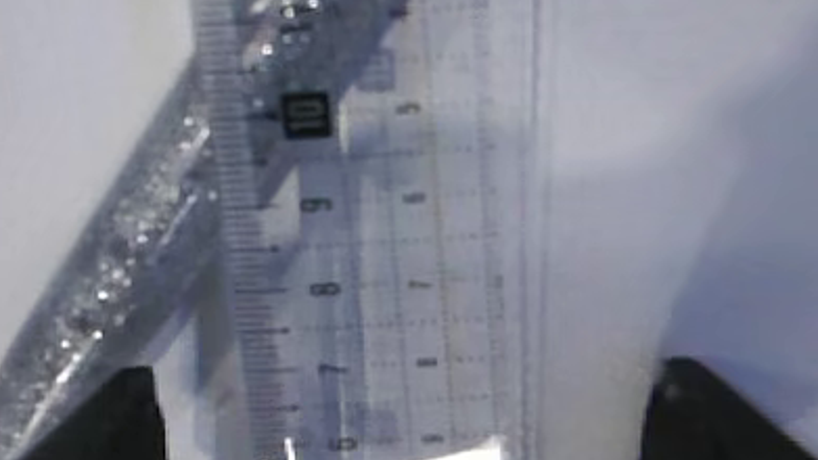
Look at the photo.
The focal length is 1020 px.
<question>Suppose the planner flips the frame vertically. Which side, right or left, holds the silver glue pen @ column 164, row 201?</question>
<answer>left</answer>
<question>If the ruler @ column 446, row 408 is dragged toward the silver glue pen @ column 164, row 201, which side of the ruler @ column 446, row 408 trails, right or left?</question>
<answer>right</answer>
